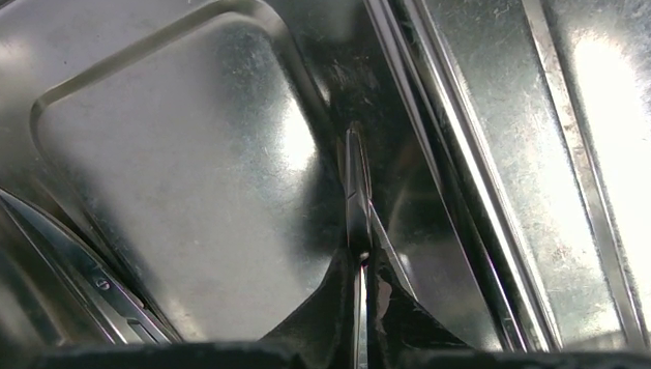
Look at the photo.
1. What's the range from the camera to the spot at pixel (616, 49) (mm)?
around 114 mm
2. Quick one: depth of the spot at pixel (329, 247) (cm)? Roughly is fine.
around 15 cm
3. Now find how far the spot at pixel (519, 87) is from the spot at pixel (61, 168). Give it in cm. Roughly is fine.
around 15 cm
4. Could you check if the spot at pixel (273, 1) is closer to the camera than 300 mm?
yes
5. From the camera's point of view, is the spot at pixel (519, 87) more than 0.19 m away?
no
